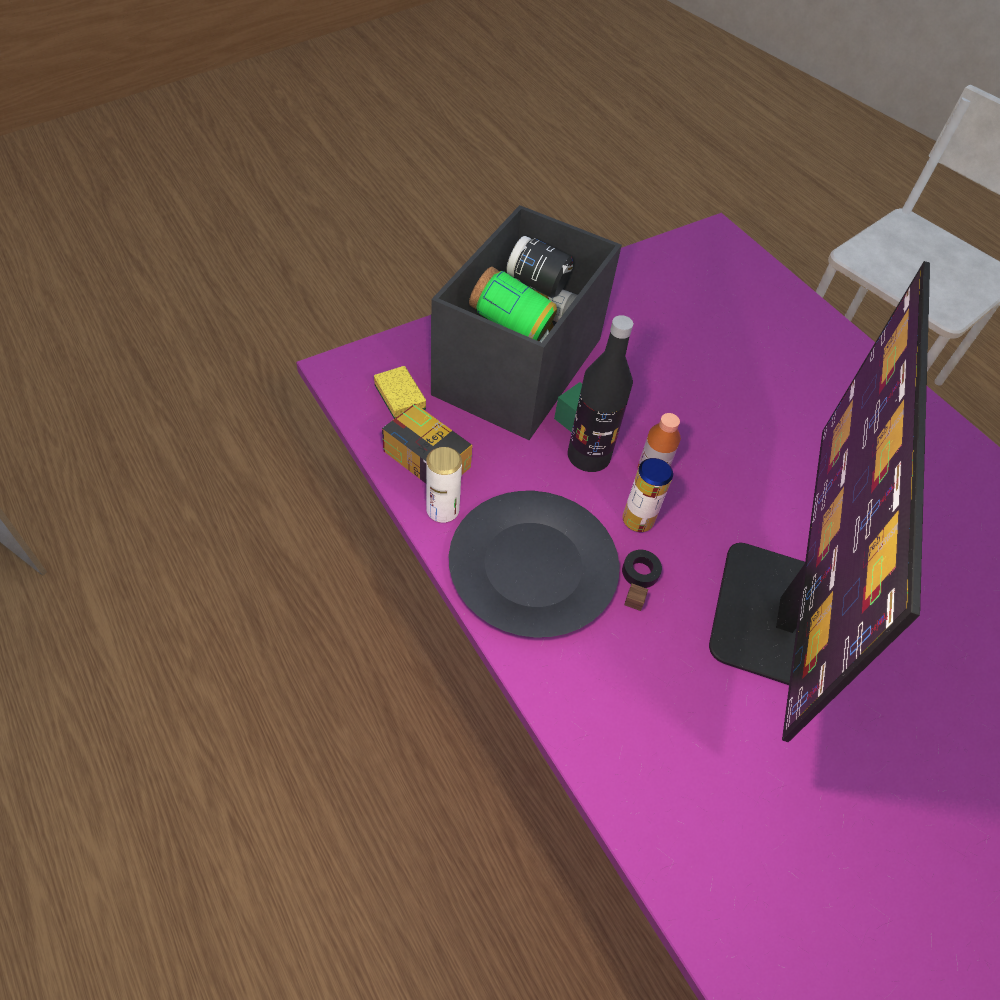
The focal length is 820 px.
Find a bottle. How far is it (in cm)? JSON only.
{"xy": [602, 402], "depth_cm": 125.3}
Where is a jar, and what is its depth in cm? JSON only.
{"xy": [512, 304], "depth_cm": 129.6}
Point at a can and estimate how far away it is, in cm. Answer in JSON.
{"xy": [443, 484], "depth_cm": 122.2}
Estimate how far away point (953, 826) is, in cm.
108.4
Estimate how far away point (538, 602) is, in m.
1.232
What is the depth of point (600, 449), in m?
1.343
